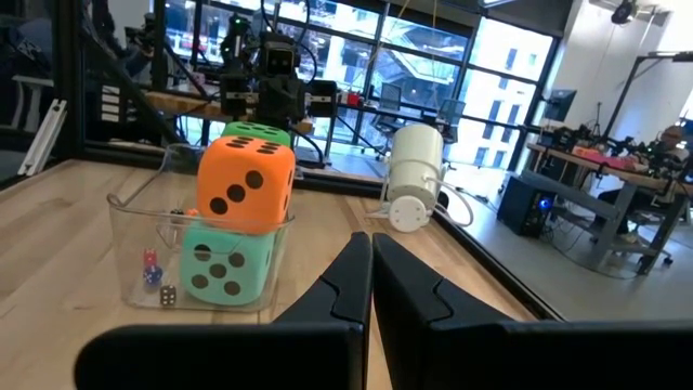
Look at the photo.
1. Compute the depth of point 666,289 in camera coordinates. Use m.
about 3.038m
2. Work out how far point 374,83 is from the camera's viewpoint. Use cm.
about 453.6cm
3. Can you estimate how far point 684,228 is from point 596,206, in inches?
about 82.0in
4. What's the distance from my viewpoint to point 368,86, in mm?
about 4554mm
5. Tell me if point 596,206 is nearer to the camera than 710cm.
yes
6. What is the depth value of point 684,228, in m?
about 4.153m
